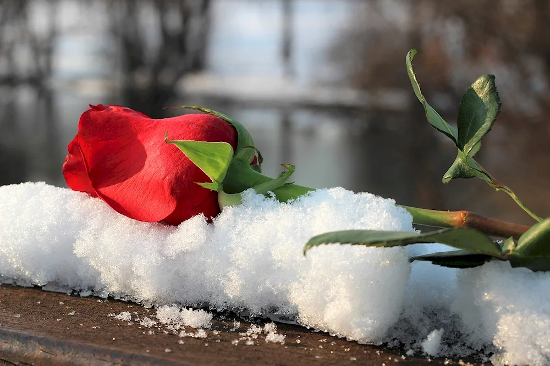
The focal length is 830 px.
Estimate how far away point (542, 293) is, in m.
0.26
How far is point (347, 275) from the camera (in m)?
0.27
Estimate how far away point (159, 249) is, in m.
0.30
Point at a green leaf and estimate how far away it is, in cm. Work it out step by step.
Position in the image: (407, 239)
Edge pixels: (310, 239), (498, 245)
Size in pixels = √((498 - 310)² + (245 - 239)²) = 188 px
True size ≈ 5.6 cm
Distance from the camera = focal length · true size / size in pixels = 830 · 5.6 / 188 = 24.7 cm
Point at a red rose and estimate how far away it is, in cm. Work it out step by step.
Position in the image: (143, 162)
Edge pixels: (69, 150), (206, 175)
Size in pixels = √((206 - 69)² + (175 - 150)²) = 139 px
True size ≈ 5.1 cm
Distance from the camera = focal length · true size / size in pixels = 830 · 5.1 / 139 = 30.5 cm
